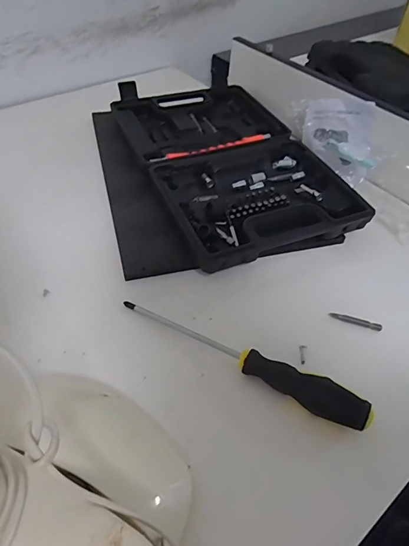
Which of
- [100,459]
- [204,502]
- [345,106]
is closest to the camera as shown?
[100,459]

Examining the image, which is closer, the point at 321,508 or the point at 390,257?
the point at 321,508

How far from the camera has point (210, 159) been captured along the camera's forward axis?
47.7cm

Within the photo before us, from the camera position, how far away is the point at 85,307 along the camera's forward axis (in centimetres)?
36.5

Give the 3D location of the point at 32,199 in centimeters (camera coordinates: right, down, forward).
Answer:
(-20.6, -8.8, 46.7)

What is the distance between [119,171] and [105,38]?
29.9cm

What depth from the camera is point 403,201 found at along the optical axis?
19.44 inches

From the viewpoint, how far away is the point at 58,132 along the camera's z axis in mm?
559

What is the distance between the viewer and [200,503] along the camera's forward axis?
0.27 meters

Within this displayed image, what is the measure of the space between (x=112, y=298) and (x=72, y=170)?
8.61 inches

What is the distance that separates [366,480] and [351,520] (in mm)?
29

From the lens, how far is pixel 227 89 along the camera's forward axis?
0.62m

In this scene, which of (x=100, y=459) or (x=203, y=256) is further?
(x=203, y=256)

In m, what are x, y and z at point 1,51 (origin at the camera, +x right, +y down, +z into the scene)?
(-0.294, -0.321, 0.566)

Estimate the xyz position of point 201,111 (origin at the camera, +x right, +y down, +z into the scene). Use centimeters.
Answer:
(-0.4, -24.1, 58.5)

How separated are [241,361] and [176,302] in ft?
0.29

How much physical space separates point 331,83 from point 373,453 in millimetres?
445

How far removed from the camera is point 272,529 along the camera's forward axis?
0.27 meters

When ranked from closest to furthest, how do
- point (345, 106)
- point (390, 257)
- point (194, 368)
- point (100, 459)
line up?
point (100, 459), point (194, 368), point (390, 257), point (345, 106)

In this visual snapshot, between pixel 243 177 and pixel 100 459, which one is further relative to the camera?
pixel 243 177

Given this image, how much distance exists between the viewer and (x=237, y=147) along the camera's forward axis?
0.50 meters

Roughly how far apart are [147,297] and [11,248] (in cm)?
16.1

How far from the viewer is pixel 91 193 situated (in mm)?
470
